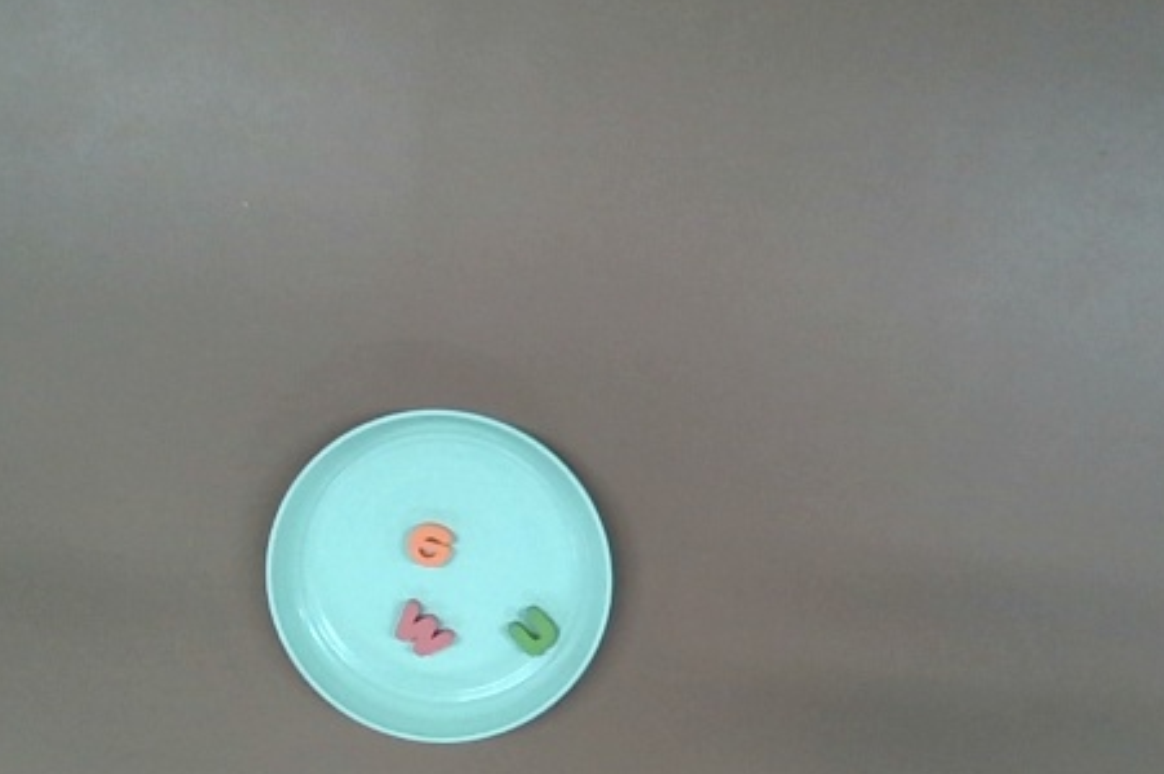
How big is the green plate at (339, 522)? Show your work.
True size ≈ 19.9 cm
Edge pixels: (267, 576), (612, 576)
Size in pixels = 612 − 267 = 345 px
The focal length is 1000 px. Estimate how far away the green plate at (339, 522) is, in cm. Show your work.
Depth = focal length × true size / size in pixels = 1000 × 19.9 / 345 = 57.7 cm
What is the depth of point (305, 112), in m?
0.552
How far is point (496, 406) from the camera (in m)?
0.580
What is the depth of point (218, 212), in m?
0.563
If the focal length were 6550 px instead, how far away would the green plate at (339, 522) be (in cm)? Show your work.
Depth = focal length × true size / size in pixels = 6550 × 19.9 / 345 = 377.8 cm
